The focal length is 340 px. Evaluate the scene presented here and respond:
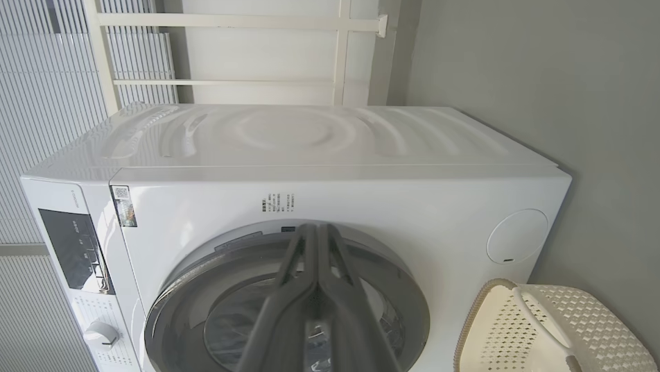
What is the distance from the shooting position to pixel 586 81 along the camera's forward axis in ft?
1.812

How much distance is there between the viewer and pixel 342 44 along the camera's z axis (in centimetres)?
130.7

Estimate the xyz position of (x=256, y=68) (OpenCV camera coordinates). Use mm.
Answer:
(-299, -469, 1369)

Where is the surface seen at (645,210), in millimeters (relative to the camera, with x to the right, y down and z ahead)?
(415, 32, 459)

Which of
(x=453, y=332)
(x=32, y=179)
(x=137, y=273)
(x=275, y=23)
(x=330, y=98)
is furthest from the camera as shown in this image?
(x=330, y=98)

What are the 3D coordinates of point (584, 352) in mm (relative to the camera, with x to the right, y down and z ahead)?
(303, 198, 403)

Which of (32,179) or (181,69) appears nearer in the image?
(32,179)

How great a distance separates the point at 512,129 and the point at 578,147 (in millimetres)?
169

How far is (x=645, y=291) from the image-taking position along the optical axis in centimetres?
45.2

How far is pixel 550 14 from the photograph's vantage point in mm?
625

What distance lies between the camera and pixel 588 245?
54.3cm

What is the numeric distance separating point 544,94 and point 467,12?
36.4cm

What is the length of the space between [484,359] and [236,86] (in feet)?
4.113

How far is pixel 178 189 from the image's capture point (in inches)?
17.93

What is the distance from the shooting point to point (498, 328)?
0.613 m

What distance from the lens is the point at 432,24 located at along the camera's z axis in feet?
3.536

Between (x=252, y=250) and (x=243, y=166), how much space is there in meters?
0.129

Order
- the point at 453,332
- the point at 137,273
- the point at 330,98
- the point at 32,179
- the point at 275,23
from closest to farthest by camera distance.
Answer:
the point at 32,179, the point at 137,273, the point at 453,332, the point at 275,23, the point at 330,98

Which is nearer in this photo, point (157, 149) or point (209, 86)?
point (157, 149)

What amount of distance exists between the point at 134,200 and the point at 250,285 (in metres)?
0.211

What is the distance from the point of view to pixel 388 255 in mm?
510

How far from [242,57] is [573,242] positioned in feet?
4.038

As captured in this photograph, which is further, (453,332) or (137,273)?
(453,332)
